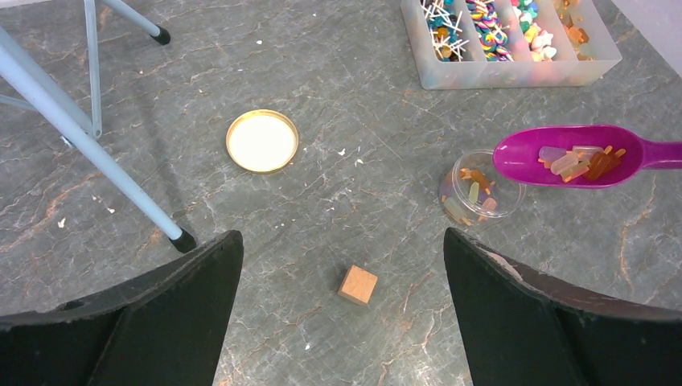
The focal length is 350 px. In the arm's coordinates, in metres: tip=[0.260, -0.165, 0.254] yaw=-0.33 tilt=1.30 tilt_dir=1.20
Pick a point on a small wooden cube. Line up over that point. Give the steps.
Small wooden cube: pixel (359, 283)
Going straight down, the gripper lands at: (316, 303)
Error right in the picture: about 0.041 m
Error up in the picture: about 0.017 m
Picture right, in the arm's axes = (cos(yaw), sin(yaw)) = (cos(-0.33), sin(-0.33)) = (0.946, -0.324)
Picture up, in the arm's axes = (-sin(yaw), cos(yaw)) = (0.324, 0.946)
Move = error right * picture right + error up * picture up = 0.041 * (0.946, -0.324) + 0.017 * (0.324, 0.946) = (0.044, 0.003) m
Target = tip + move = (0.260, -0.165) + (0.044, 0.003) = (0.304, -0.162) m
Length of the move = sqrt(0.044^2 + 0.003^2) = 0.044 m
Lined up before moving (within 0.02 m)? 0.044 >= 0.02, so no
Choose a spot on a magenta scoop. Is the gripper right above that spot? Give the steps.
Magenta scoop: pixel (650, 154)
Going straight down, the gripper lands at: (316, 303)
Error right in the picture: about 0.275 m
Error up in the picture: about 0.104 m
Picture right, in the arm's axes = (cos(yaw), sin(yaw)) = (cos(-0.33), sin(-0.33)) = (0.946, -0.324)
Picture up, in the arm's axes = (-sin(yaw), cos(yaw)) = (0.324, 0.946)
Move = error right * picture right + error up * picture up = 0.275 * (0.946, -0.324) + 0.104 * (0.324, 0.946) = (0.294, 0.009) m
Target = tip + move = (0.260, -0.165) + (0.294, 0.009) = (0.554, -0.156) m
Length of the move = sqrt(0.294^2 + 0.009^2) = 0.294 m
Lined up (within 0.02 m)? 0.294 >= 0.02, so no
